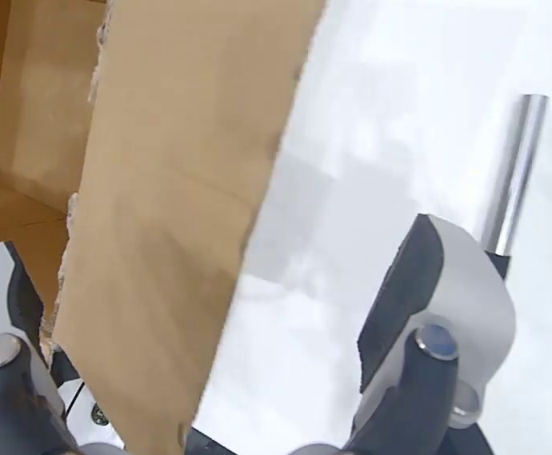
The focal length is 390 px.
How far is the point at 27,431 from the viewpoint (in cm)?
6.4

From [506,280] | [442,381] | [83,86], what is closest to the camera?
[442,381]

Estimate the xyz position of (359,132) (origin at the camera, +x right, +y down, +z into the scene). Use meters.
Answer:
(0.061, -0.068, 0.293)

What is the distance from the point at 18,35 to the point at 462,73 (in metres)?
0.431

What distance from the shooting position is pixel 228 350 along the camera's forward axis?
35.6cm

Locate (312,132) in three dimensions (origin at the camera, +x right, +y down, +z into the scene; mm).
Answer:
(28, -71, 304)

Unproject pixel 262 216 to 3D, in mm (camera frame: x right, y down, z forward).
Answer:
(-12, -6, 327)

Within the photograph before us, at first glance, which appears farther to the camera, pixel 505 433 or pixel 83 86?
pixel 83 86

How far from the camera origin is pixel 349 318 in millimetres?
316

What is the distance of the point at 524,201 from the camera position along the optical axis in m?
0.268

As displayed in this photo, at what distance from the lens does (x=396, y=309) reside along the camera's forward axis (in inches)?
3.60

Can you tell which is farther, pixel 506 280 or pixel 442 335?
pixel 506 280

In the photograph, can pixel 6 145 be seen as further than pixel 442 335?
Yes

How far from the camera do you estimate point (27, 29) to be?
0.368m

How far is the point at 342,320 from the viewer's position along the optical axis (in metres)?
0.318

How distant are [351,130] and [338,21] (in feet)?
0.271

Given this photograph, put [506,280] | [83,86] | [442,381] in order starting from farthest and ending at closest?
[83,86] > [506,280] > [442,381]

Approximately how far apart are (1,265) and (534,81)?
304 millimetres

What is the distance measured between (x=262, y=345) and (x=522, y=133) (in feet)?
0.823

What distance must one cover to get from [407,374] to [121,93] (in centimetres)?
14.8

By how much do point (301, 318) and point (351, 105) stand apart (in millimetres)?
173

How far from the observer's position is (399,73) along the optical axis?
278 millimetres

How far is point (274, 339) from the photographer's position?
339mm
